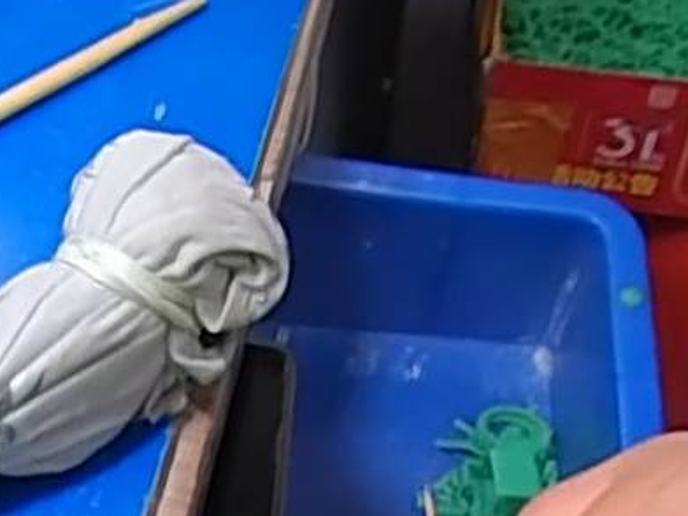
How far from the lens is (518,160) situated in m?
0.699

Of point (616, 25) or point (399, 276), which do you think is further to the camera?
point (616, 25)

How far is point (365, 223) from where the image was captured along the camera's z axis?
0.432 meters

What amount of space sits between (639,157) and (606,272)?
0.869ft

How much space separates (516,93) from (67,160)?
384mm

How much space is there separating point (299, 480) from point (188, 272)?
183 millimetres

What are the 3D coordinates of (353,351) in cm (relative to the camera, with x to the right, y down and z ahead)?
(0.3, 3.4, 46.5)

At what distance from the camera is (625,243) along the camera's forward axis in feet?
1.410

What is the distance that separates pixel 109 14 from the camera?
36.5 cm

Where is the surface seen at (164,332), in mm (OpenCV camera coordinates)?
(-37, 16, 262)

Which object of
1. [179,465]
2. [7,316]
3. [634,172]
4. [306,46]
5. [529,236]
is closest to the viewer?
[7,316]

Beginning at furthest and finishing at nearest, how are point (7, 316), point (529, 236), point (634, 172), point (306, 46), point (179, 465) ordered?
point (634, 172), point (529, 236), point (306, 46), point (179, 465), point (7, 316)

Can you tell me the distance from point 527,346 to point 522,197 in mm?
71

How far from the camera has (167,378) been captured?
0.893 feet

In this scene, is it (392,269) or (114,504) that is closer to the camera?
(114,504)

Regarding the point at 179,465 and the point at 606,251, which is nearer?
the point at 179,465

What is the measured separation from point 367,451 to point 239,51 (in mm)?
154

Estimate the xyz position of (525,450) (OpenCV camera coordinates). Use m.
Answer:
(0.058, 0.062, 0.424)

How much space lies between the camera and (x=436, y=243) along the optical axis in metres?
0.437

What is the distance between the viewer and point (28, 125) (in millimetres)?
333

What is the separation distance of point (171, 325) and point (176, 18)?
13.3 cm

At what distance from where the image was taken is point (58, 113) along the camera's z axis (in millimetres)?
336

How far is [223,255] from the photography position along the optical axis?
265mm
